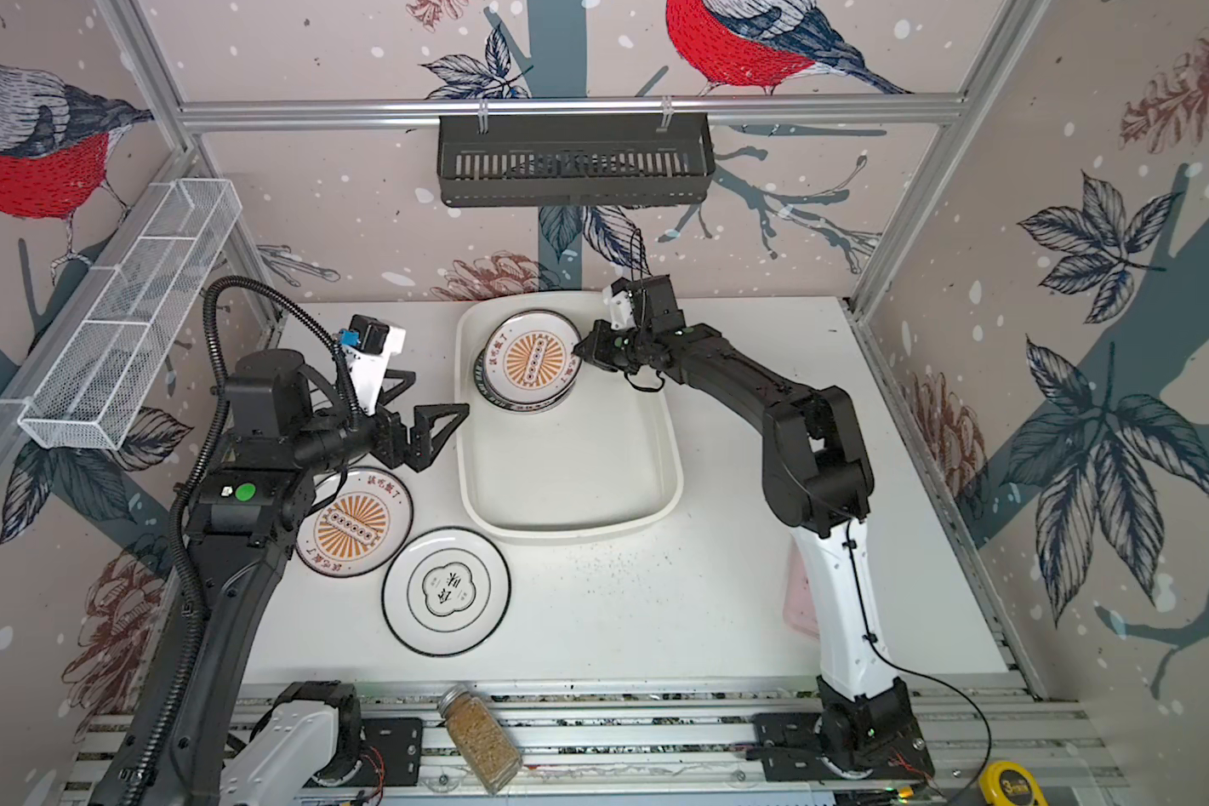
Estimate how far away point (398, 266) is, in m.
1.21
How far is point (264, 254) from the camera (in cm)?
117.8
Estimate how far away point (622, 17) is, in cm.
88.3
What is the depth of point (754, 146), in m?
1.03
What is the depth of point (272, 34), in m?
0.90
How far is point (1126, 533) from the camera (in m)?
0.70
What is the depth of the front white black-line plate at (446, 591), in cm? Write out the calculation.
Opposite edges: (401, 545), (492, 637)
True size ~ 18.2 cm
Size in pixels = sqrt((492 - 401)**2 + (637 - 545)**2) = 129 px
Focal length ~ 620 px
Depth = focal length * true size / size in pixels = 620 * 18.2 / 129 = 87.5 cm
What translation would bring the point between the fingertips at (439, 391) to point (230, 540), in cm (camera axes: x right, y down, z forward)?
-12.6, 10.4, -22.7
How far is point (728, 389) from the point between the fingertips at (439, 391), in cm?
33.2
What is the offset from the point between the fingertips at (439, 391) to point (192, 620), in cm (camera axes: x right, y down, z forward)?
-13.3, 14.8, -26.5
